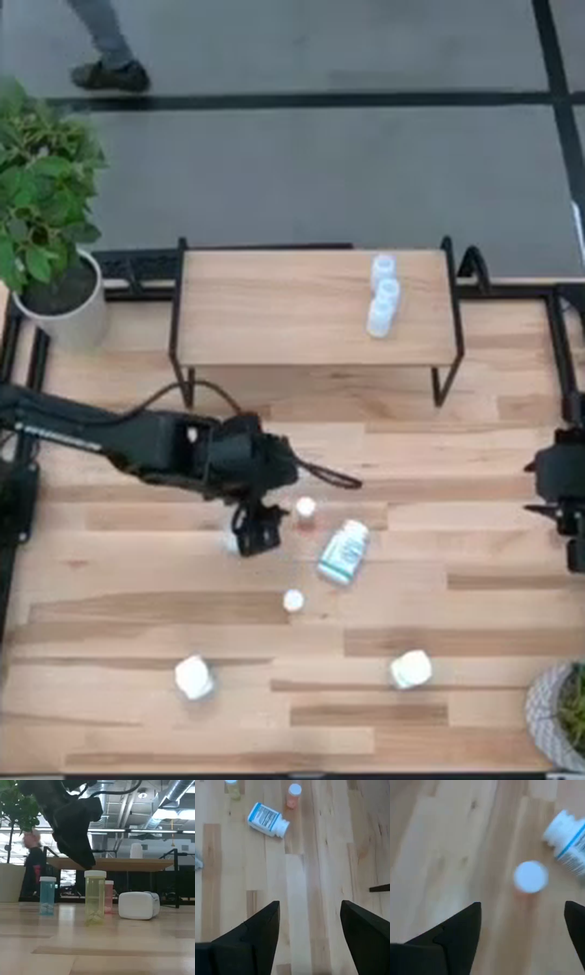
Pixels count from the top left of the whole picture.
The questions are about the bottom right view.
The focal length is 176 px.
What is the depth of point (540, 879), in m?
0.144
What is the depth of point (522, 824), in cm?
22.1
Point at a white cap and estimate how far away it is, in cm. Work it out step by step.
Location: (531, 877)
Edge pixels: (531, 861), (531, 893)
Size in the image = 893 - 861 = 32 px
Actual size: about 2.7 cm
Depth = focal length * actual size / size in the image = 176 * 2.7 / 32 = 14.9 cm
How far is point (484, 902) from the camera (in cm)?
19.8
